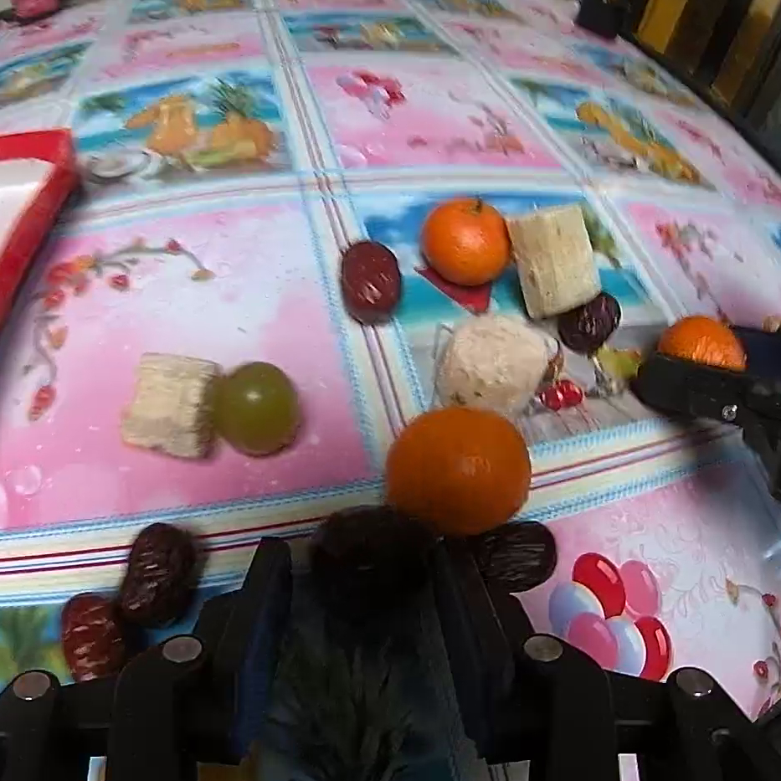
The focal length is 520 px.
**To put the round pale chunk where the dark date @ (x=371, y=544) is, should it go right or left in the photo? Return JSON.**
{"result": "left"}

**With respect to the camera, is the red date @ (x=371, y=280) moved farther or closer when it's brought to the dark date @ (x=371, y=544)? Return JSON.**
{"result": "closer"}

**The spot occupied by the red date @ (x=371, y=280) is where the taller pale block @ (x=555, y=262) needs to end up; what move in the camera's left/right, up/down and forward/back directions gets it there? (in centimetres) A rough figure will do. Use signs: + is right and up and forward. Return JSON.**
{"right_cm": -6, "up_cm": -1, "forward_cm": 0}

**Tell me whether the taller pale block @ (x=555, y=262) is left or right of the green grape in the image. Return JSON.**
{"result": "right"}

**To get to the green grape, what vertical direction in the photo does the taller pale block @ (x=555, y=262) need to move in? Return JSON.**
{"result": "down"}

